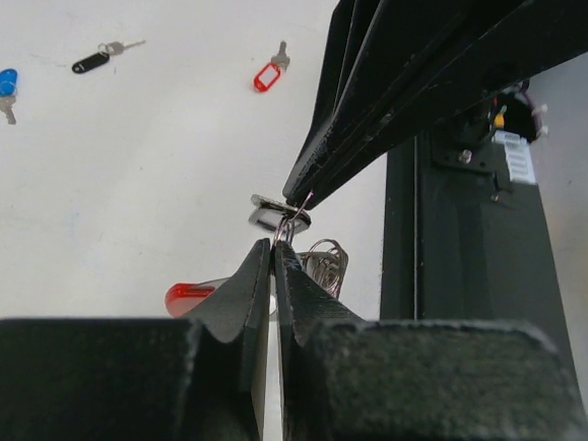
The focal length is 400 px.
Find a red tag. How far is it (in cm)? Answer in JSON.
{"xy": [268, 75], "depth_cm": 49.4}
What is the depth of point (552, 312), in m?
0.354
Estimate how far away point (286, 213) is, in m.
0.149
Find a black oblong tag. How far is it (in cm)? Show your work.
Location: (99, 59)
Edge pixels: (73, 70), (107, 54)
Apparent size = sqrt((107 - 73)^2 + (70 - 54)^2) = 38 px
Physical size: about 4.6 cm
Depth = focal length * physical size / apparent size = 400 * 4.6 / 38 = 48.4 cm
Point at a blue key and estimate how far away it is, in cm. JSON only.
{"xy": [6, 79], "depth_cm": 47.0}
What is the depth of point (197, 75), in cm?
49.7
